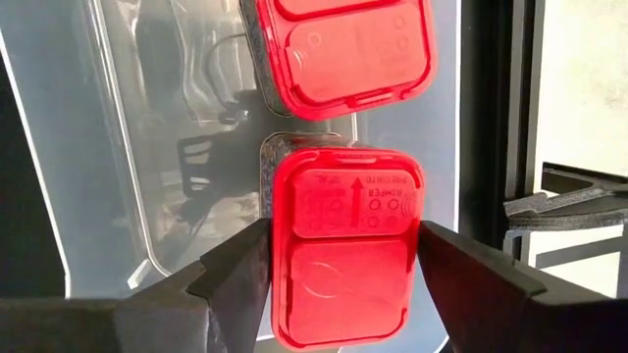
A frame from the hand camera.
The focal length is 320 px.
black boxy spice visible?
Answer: No
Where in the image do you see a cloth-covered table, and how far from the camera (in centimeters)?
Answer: I can't tell, because I don't see any cloth-covered table.
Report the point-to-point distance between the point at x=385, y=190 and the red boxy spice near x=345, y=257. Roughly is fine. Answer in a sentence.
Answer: The estimated distance from the red boxy spice near x=345, y=257 to the point at x=385, y=190 is 2 cm.
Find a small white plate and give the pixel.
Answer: There isn't a small white plate in this view.
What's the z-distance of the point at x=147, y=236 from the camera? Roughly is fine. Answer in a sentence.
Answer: The point at x=147, y=236 is at a depth of 17 cm.
